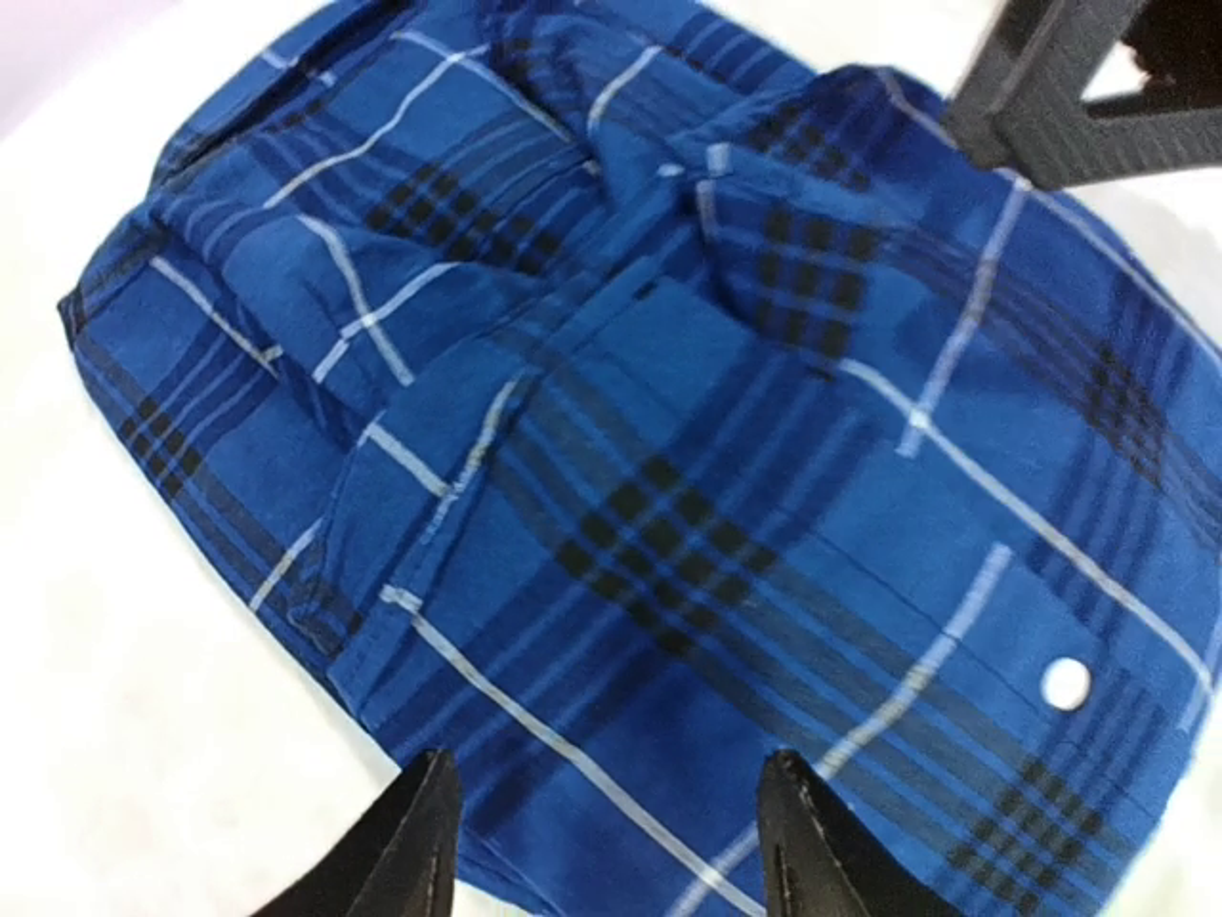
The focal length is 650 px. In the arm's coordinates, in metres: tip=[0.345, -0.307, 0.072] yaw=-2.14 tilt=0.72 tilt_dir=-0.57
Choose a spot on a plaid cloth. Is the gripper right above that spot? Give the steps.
Plaid cloth: pixel (596, 367)
Going straight down, the gripper lands at: (609, 743)
Error right in the image ≈ -0.003 m
Error up in the image ≈ 0.086 m
Image right, in the arm's axes = (cos(yaw), sin(yaw)) = (cos(-2.14), sin(-2.14)) = (-0.539, -0.842)
Image up, in the arm's axes = (-sin(yaw), cos(yaw)) = (0.842, -0.539)
Move = error right × image right + error up × image up = -0.003 × (-0.539, -0.842) + 0.086 × (0.842, -0.539) = (0.074, -0.044) m
Target = tip + move = (0.345, -0.307) + (0.074, -0.044) = (0.419, -0.351) m
Distance to move = √(0.074² + (-0.044)²) = 0.086 m
Lined up (within 0.02 m)? 0.086 ≥ 0.02, so no
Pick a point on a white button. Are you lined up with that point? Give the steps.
White button: pixel (1066, 679)
Going straight down, the gripper lands at: (609, 743)
Error right in the image ≈ 0.114 m
Error up in the image ≈ 0.005 m
Image right, in the arm's axes = (cos(yaw), sin(yaw)) = (cos(-2.14), sin(-2.14)) = (-0.539, -0.842)
Image up, in the arm's axes = (-sin(yaw), cos(yaw)) = (0.842, -0.539)
Move = error right × image right + error up × image up = 0.114 × (-0.539, -0.842) + 0.005 × (0.842, -0.539) = (-0.057, -0.099) m
Target = tip + move = (0.345, -0.307) + (-0.057, -0.099) = (0.288, -0.406) m
Distance to move = √((-0.057)² + (-0.099)²) = 0.114 m
Lined up (within 0.02 m)? 0.114 ≥ 0.02, so no
